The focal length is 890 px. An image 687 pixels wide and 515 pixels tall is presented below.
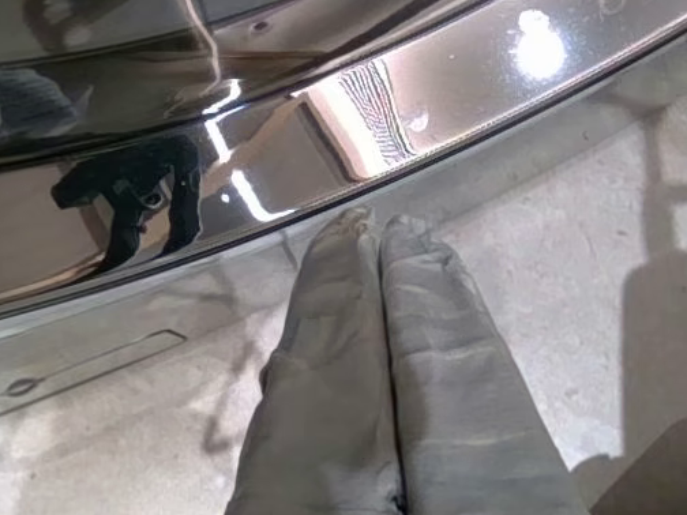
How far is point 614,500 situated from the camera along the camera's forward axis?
0.625 meters

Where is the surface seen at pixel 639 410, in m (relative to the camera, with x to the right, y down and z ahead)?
(0.207, 0.108, 0.635)

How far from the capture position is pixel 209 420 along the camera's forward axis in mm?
614

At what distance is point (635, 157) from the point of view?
66.5cm

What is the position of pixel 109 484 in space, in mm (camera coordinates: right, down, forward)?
(-162, 157, 604)

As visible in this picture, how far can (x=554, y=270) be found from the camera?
649 millimetres

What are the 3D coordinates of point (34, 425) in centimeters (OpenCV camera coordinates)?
(-21.6, 11.7, 60.9)

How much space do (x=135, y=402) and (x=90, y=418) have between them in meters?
0.033

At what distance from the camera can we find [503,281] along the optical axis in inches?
25.46

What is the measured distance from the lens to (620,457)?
629 mm

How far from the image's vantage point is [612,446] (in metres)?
0.630

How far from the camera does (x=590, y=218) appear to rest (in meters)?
0.656

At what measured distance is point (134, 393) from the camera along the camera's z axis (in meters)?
0.614
